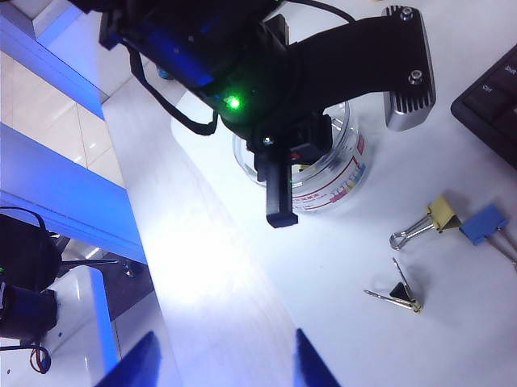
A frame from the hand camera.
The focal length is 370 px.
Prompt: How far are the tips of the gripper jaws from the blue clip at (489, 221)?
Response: 214mm.

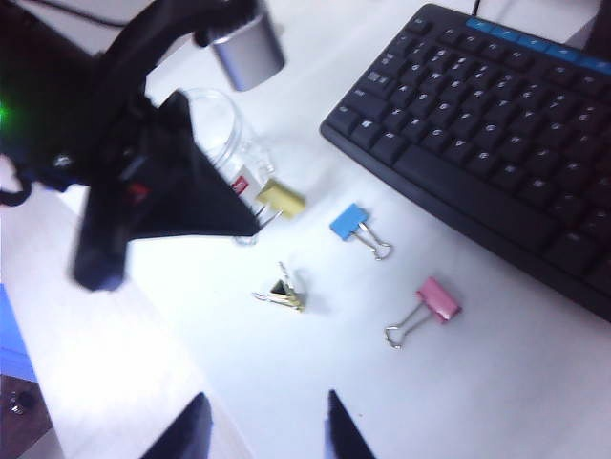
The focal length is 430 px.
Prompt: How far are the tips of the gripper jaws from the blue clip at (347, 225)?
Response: 225mm.

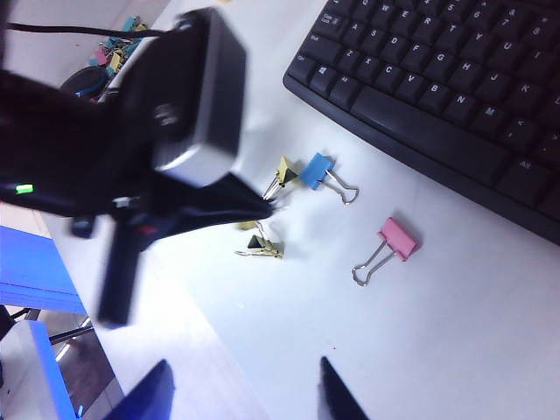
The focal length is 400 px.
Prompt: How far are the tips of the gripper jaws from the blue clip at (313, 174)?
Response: 221mm.

